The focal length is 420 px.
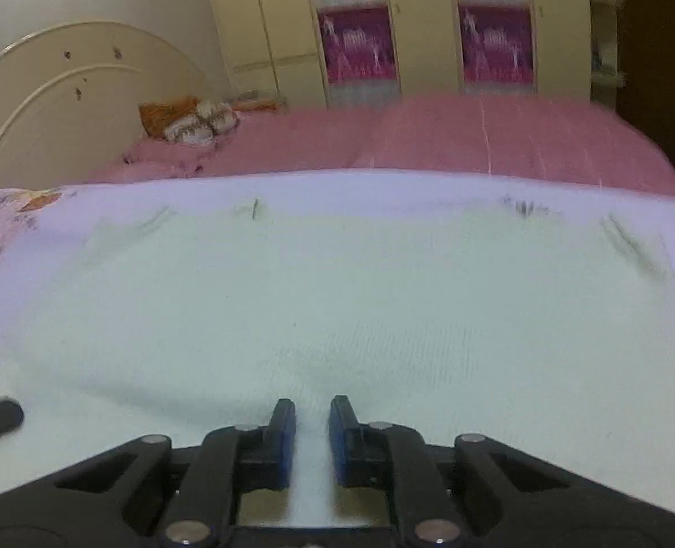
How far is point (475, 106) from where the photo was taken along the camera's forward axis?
5.042 ft

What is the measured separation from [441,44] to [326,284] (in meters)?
2.333

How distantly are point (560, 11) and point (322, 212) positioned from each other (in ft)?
7.999

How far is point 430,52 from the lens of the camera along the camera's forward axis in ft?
6.880

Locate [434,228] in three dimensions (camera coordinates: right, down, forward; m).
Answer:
(0.055, -0.026, 0.237)

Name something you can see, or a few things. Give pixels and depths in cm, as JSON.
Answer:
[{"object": "rounded headboard", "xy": [57, 107], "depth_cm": 117.7}, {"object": "cream wardrobe", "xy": [416, 10], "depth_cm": 197.8}, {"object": "pink bed", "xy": [439, 141], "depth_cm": 118.7}]

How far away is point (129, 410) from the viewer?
0.151 meters

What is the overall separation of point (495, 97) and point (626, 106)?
1.510m

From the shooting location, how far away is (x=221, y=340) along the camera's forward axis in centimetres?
18.1

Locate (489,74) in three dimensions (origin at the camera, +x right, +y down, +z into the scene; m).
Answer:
(0.858, -1.134, 2.095)

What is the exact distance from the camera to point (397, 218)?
249 mm

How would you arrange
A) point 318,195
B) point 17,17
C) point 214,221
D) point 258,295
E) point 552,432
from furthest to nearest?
1. point 17,17
2. point 318,195
3. point 214,221
4. point 258,295
5. point 552,432

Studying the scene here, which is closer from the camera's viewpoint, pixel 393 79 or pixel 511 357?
pixel 511 357

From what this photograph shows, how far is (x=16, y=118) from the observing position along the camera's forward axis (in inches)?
39.80

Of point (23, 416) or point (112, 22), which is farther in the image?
point (112, 22)

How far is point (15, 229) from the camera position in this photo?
0.358 metres

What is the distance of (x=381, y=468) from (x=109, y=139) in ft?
5.666

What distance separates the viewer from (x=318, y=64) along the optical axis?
2258 millimetres
